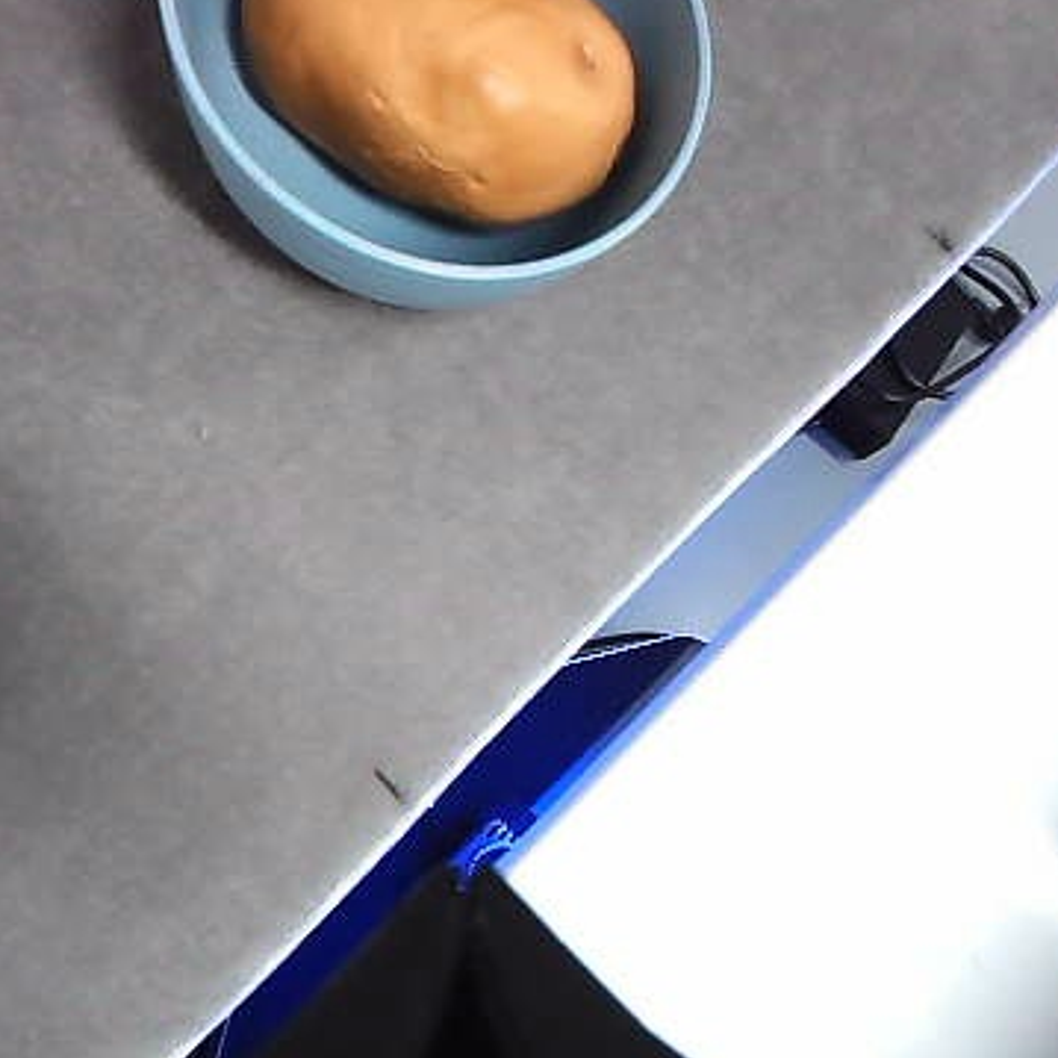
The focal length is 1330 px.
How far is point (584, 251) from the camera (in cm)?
27.7
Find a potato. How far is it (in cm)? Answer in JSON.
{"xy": [446, 63], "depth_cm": 28.5}
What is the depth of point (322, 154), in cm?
32.6
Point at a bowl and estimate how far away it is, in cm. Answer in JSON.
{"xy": [655, 4], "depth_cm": 30.6}
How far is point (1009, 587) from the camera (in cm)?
35.5
